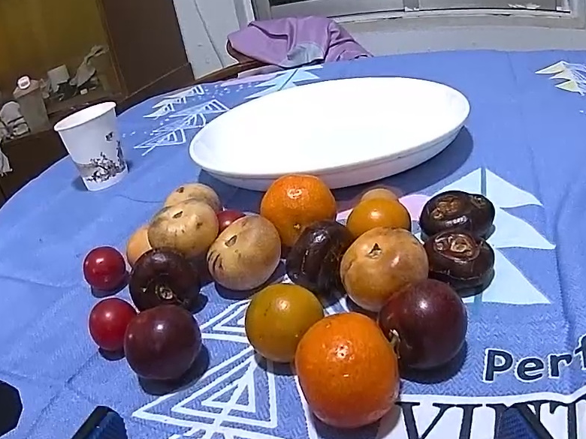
Which direction, left or right, should a viewer glance to move from the paper cup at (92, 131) over to the orange at (346, 365) in this picture?

Right.

With x growing to the right, is centre_x minus the paper cup's x greater than zero?

Yes.

